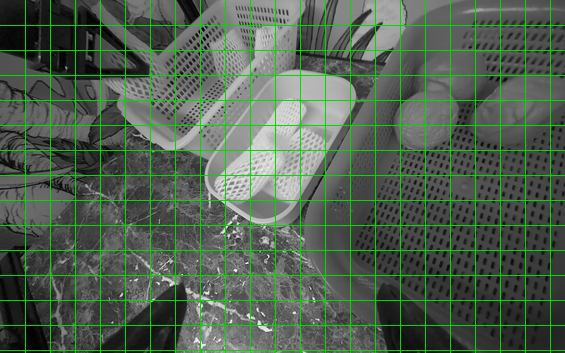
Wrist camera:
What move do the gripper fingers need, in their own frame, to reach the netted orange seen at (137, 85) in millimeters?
202 mm to the left, 76 mm up and 239 mm forward.
